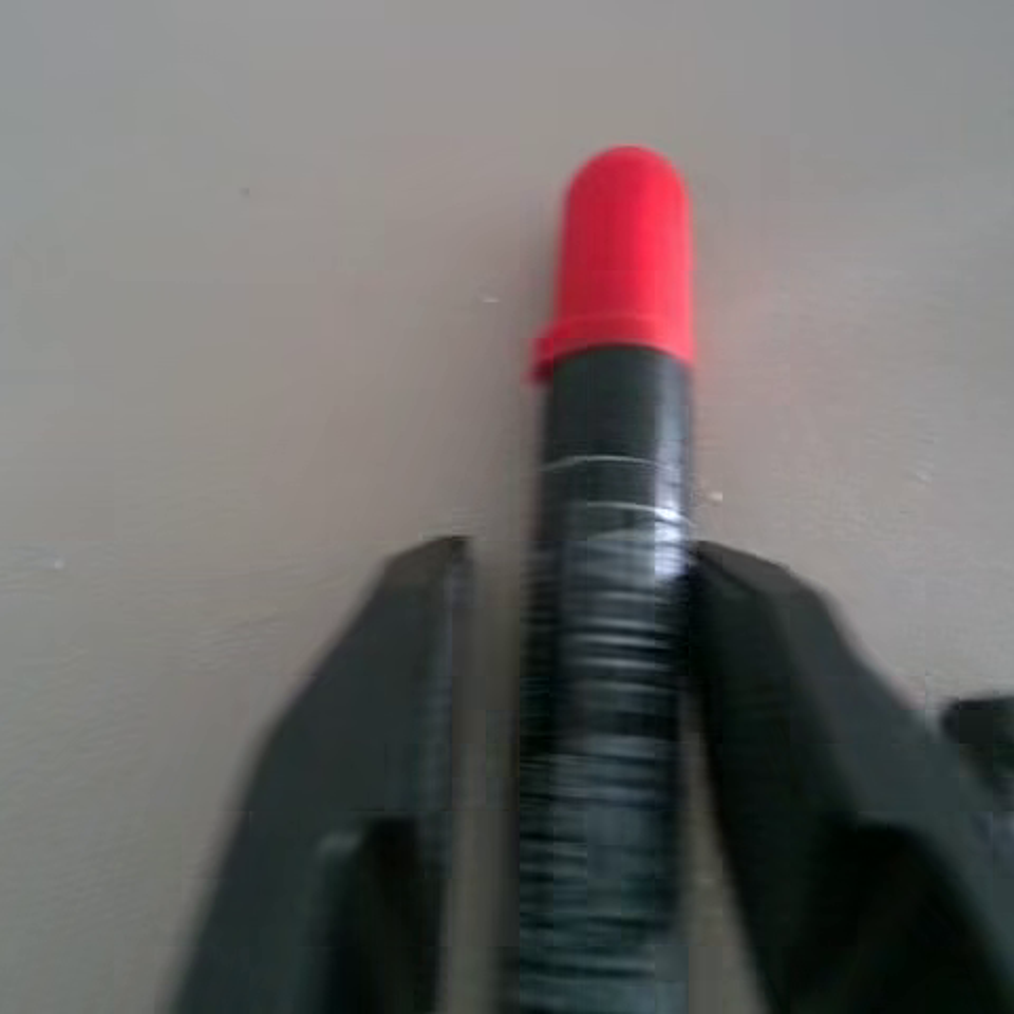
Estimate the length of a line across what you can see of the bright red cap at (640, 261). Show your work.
Actual size ≈ 1.5 cm
Edges: (562, 261), (689, 261)
Size in pixels = 689 - 562 = 127 px
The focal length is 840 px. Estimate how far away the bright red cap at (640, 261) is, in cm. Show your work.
Distance = focal length · actual size / size in pixels = 840 · 1.5 / 127 = 9.9 cm
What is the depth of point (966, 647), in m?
0.10
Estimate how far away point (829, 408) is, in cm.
10.6
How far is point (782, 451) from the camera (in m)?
0.10
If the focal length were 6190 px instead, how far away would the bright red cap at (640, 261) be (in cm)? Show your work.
Distance = focal length · actual size / size in pixels = 6190 · 1.5 / 127 = 73.1 cm
